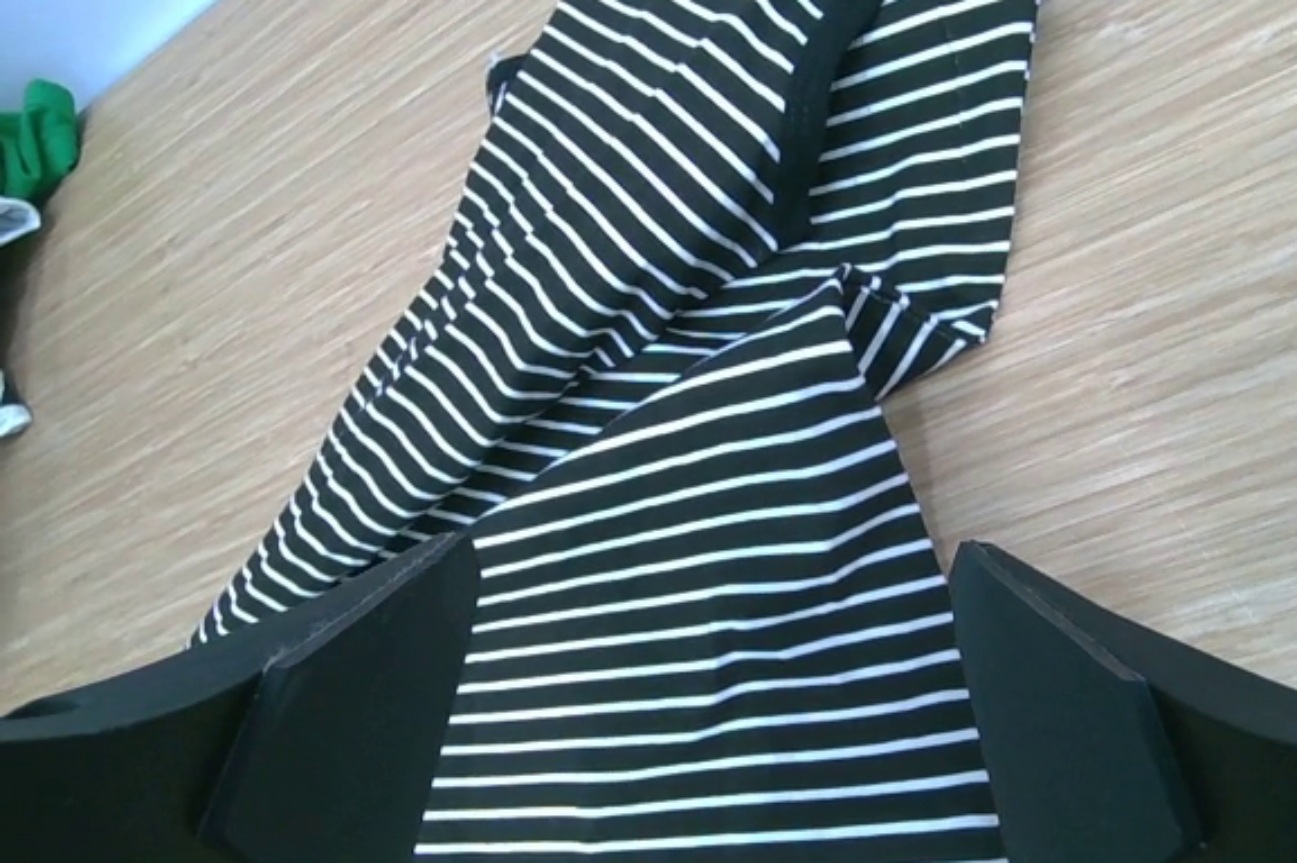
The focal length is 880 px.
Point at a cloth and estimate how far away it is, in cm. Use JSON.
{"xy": [41, 131], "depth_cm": 53.0}
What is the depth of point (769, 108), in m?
0.23
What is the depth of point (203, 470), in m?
0.39
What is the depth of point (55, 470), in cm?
45.0
